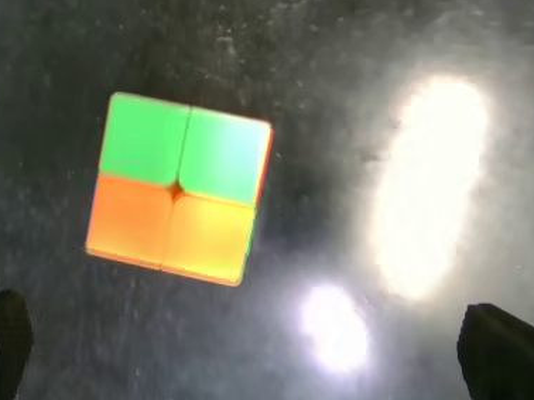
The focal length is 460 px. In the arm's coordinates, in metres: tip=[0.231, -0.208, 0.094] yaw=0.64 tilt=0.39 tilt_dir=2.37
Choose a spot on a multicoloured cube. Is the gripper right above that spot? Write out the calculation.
Multicoloured cube: at (185, 154)
Where the gripper would land: (268, 206)
Error right in the picture ≈ -0.026 m
Error up in the picture ≈ 0.027 m
Picture right, in the arm's axes = (cos(yaw), sin(yaw)) = (cos(0.64), sin(0.64)) = (0.802, 0.597)
Picture up, in the arm's axes = (-sin(yaw), cos(yaw)) = (-0.597, 0.802)
Move = error right × picture right + error up × picture up = -0.026 × (0.802, 0.597) + 0.027 × (-0.597, 0.802) = (-0.037, 0.006) m
New position = tip + move = (0.231, -0.208) + (-0.037, 0.006) = (0.194, -0.202) m
Distance to move = √((-0.037)² + 0.006²) = 0.037 m
Lined up (within 0.02 m)? 0.037 ≥ 0.02, so no
